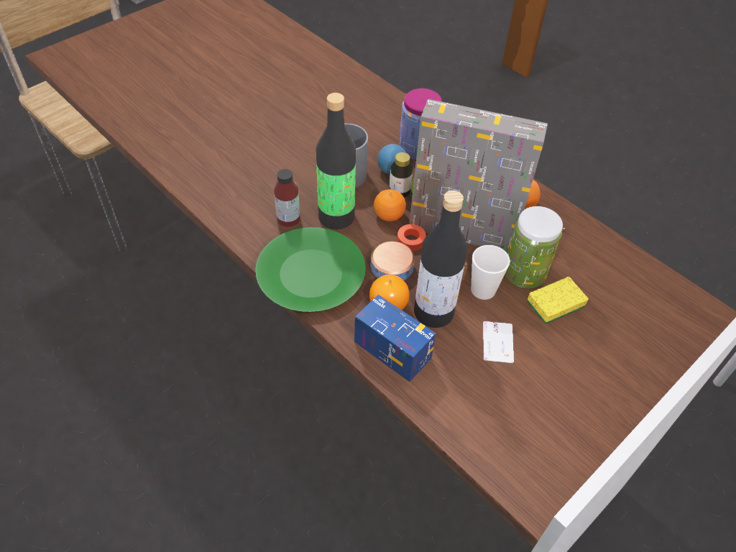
Seen from the camera, which is farther off, the bottle at [401, 174] or the box at [394, 337]?

bottle

Work out whether the surface at [620, 403] or the surface at [611, 162] is the more distant one.

surface at [611, 162]

For the surface at [318, 533] and the surface at [532, 123], whose distance to the camera is larger?

surface at [318, 533]

